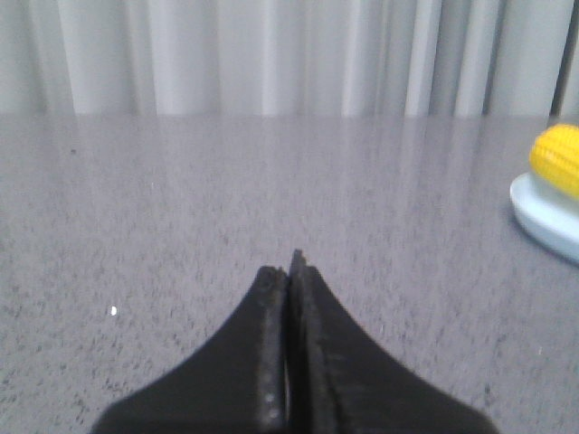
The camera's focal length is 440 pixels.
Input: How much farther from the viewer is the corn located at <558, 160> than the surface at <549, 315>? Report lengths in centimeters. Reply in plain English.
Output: From the viewpoint, the corn located at <558, 160> is farther than the surface at <549, 315> by approximately 11.9 centimeters.
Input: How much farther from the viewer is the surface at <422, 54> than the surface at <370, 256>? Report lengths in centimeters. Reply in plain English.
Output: From the viewpoint, the surface at <422, 54> is farther than the surface at <370, 256> by approximately 39.2 centimeters.
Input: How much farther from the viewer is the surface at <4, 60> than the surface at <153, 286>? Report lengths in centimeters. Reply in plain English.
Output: From the viewpoint, the surface at <4, 60> is farther than the surface at <153, 286> by approximately 42.1 centimeters.
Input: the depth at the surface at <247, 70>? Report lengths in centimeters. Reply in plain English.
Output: The surface at <247, 70> is at a depth of 71.8 centimeters.
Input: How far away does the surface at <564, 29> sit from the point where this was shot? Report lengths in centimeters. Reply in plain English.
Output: The range from the camera to the surface at <564, 29> is 70.0 centimeters.
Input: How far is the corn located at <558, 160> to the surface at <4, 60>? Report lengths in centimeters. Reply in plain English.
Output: The 3D distance between the corn located at <558, 160> and the surface at <4, 60> comes to 76.9 centimeters.
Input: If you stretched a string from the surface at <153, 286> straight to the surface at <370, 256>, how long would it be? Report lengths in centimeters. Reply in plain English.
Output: Measured point to point, the surface at <153, 286> and the surface at <370, 256> are 14.8 centimeters apart.
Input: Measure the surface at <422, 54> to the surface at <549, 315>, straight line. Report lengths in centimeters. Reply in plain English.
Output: The actual distance between the surface at <422, 54> and the surface at <549, 315> is close to 54.2 centimeters.
